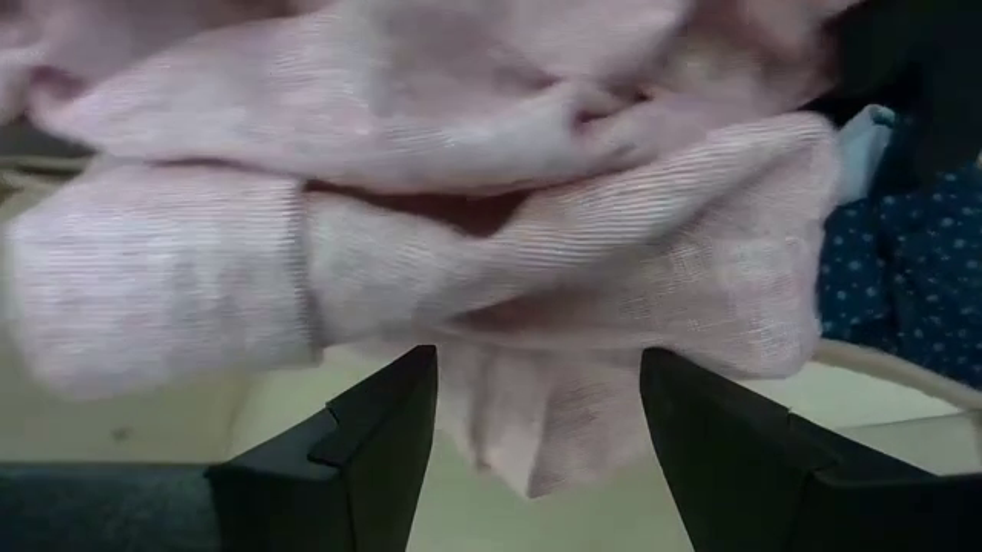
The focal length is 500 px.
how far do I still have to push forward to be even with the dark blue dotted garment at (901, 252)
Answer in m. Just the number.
0.149
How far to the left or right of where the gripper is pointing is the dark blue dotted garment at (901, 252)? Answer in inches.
right 7.9
